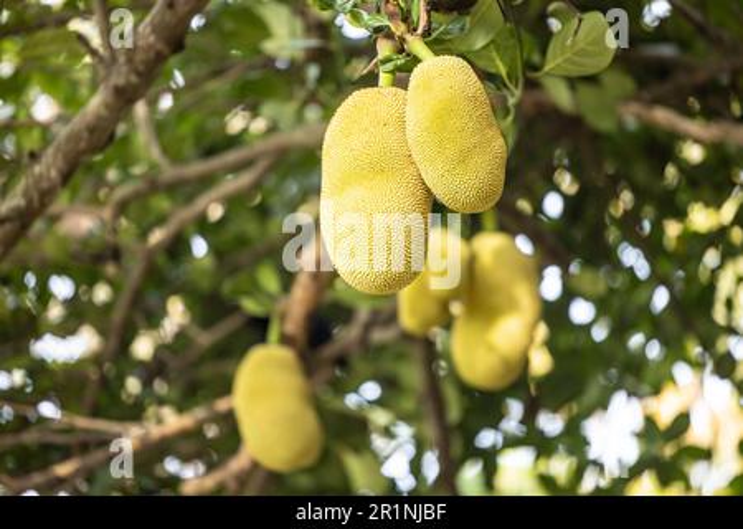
| the green leaf at (580, 47) depth (from camera) | 359cm |
| depth reading for the jackfruit at (372, 194) | 306cm |
| camera-to-point (653, 435) distance | 529cm |
| which nearer point (719, 4) vs point (558, 53) | point (558, 53) |
| measured depth of point (400, 101) | 319cm |
| point-to-point distance the green leaf at (580, 47)–the jackfruit at (372, 194) | 71cm |
